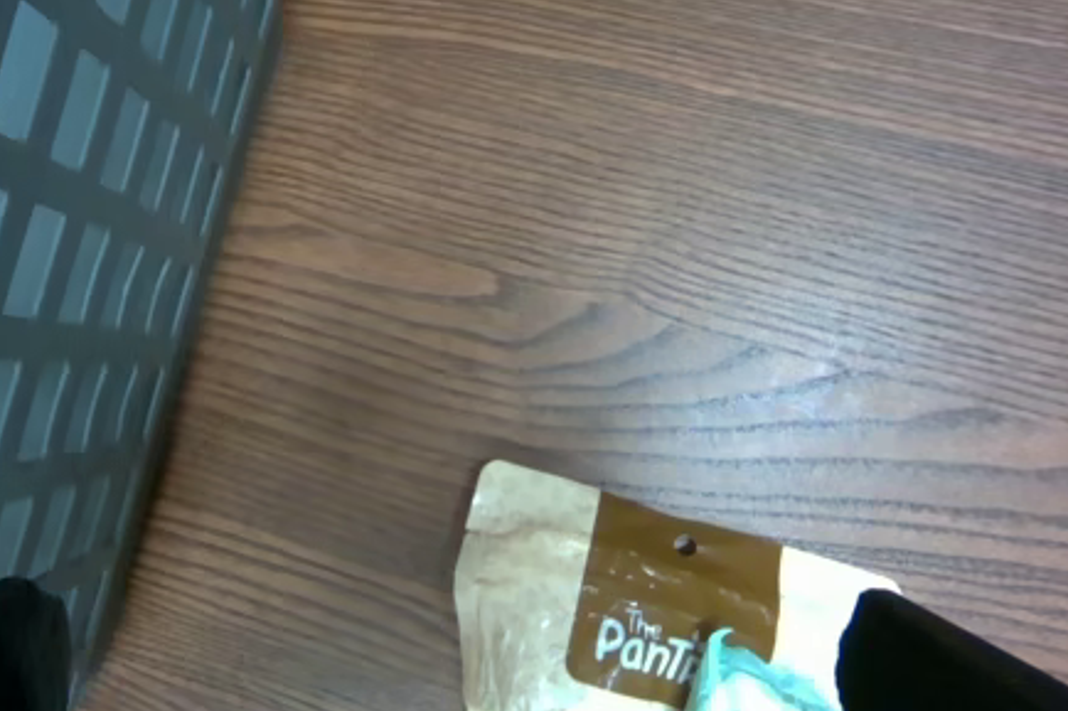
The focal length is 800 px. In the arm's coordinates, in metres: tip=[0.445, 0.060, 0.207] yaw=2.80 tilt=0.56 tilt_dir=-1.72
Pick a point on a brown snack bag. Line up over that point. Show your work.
Brown snack bag: at (601, 581)
Going straight down, the gripper lands at: (502, 491)
Offset right in the picture ~ 0.034 m
Offset up in the picture ~ -0.028 m
Picture right, in the arm's axes = (cos(yaw), sin(yaw)) = (cos(2.80), sin(2.80)) = (-0.942, 0.335)
Picture up, in the arm's axes = (-sin(yaw), cos(yaw)) = (-0.335, -0.942)
Move = offset right * picture right + offset up * picture up = 0.034 * (-0.942, 0.335) + (-0.028) * (-0.335, -0.942) = (-0.023, 0.038) m
Goal = tip + move = (0.445, 0.060) + (-0.023, 0.038) = (0.422, 0.098) m
Length of the move = sqrt((-0.023)**2 + 0.038**2) = 0.044 m
Lined up already (within 0.02 m)? 0.044 >= 0.02, so no
